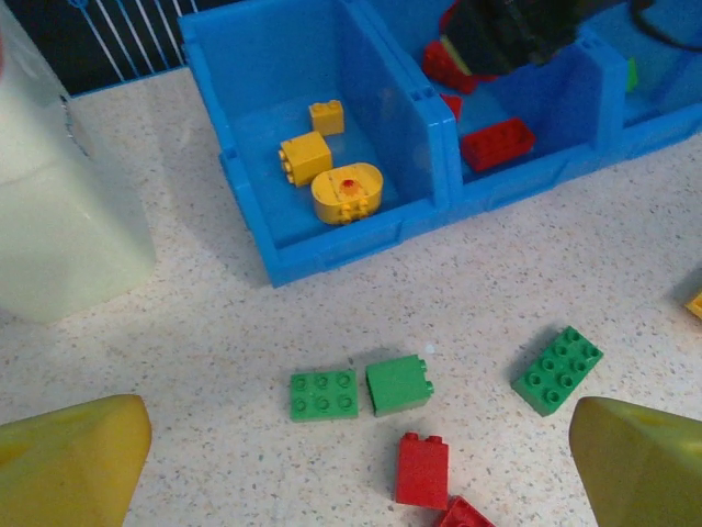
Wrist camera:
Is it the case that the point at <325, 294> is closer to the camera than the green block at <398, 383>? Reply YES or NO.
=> NO
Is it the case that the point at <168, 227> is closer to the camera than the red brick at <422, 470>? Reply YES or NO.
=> NO
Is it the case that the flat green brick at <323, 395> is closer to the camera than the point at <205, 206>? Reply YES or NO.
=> YES
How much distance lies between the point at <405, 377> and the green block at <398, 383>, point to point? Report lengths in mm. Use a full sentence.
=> The segment joining the point at <405, 377> and the green block at <398, 383> has a length of 7mm.
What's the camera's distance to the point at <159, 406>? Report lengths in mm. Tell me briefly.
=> The point at <159, 406> is at a depth of 323mm.
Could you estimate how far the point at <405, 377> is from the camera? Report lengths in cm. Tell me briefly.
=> The point at <405, 377> appears at a camera distance of 29.9cm.
